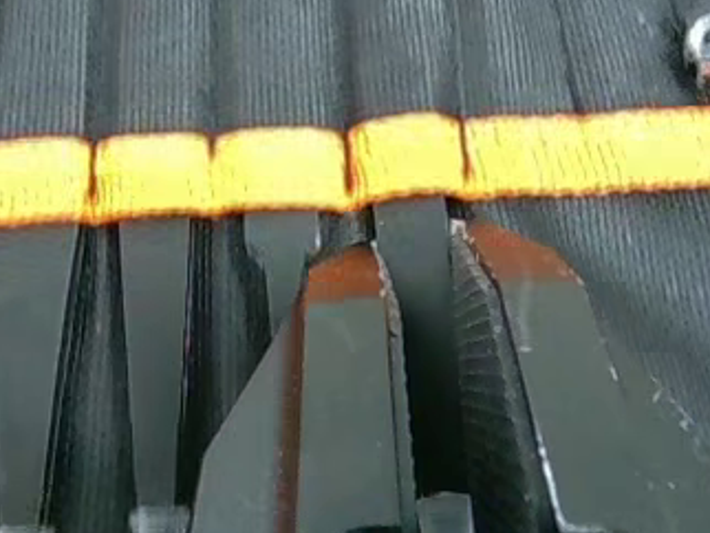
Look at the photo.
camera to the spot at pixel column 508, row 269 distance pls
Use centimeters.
Estimated at 8.3cm.
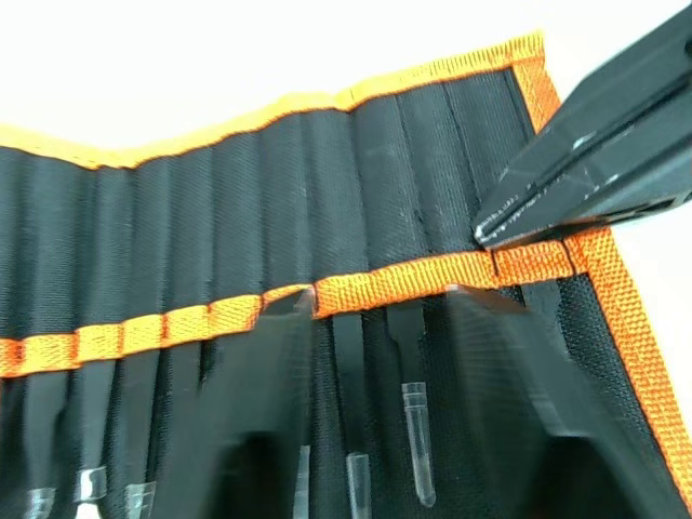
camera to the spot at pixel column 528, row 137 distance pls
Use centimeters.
Estimated at 11.6cm.
